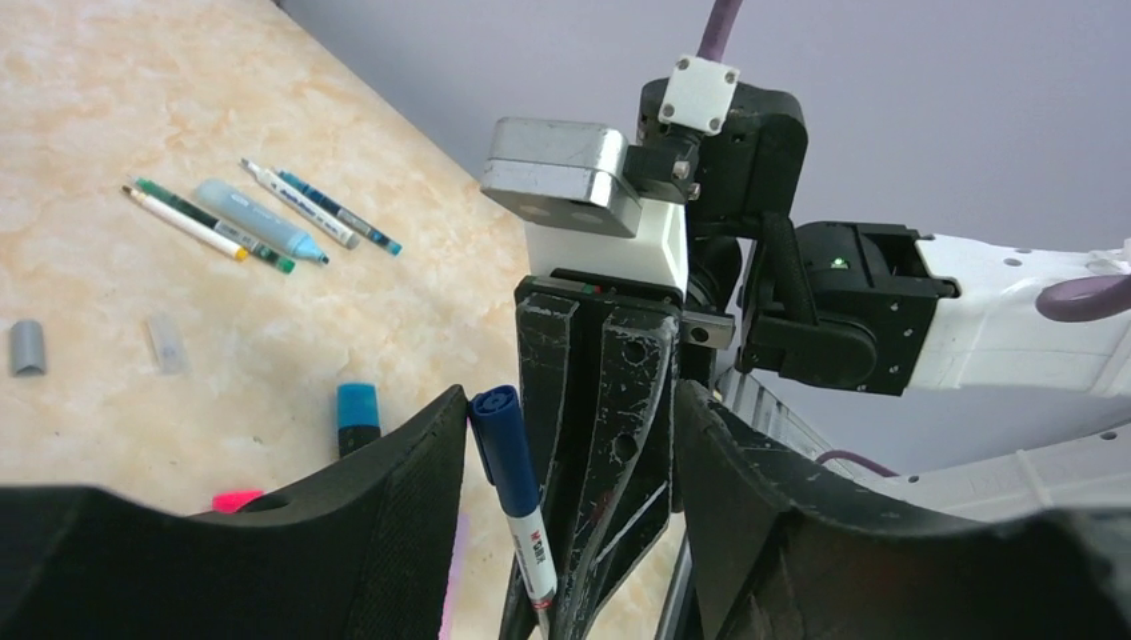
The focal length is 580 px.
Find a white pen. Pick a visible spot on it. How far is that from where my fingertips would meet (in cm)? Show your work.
Where the fingertips would meet: at (575, 395), depth: about 14.9 cm
White pen: at (339, 232), depth: about 47.5 cm
Forward = object depth - fingertip depth = 47.5 - 14.9 = 32.6 cm
Right of the fingertips: about -19.5 cm
Down from the fingertips: about -9.2 cm
Straight-line distance = sqrt(forward^2 + right^2 + down^2) = sqrt(32.6^2 + (-19.5)^2 + (-9.2)^2) = 39.1 cm
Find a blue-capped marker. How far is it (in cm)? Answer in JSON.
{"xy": [496, 412], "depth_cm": 14.3}
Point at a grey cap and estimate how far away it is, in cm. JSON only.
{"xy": [26, 336], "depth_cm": 30.7}
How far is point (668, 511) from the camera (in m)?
0.226
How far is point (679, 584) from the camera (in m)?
0.467
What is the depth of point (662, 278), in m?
0.196
